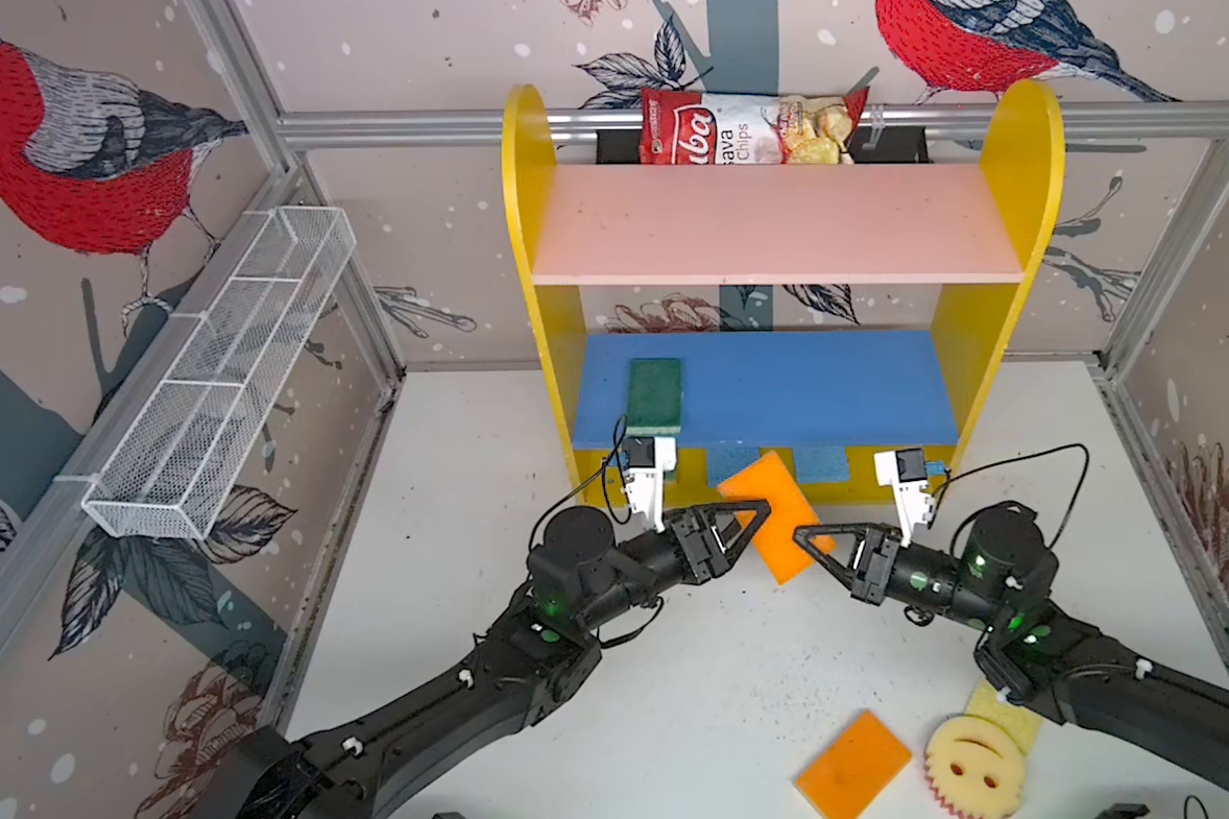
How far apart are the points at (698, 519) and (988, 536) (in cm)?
24.7
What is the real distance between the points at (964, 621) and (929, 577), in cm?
5.0
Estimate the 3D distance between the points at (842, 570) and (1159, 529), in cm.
58.0
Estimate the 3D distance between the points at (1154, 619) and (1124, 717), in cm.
46.6
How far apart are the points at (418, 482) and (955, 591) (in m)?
0.770
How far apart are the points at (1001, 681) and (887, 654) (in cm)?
29.7
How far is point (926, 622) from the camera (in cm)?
74.6
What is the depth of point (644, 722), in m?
0.873
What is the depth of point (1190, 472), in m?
1.085
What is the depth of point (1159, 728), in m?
0.532
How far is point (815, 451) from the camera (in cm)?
108.0
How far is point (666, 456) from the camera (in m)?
0.712
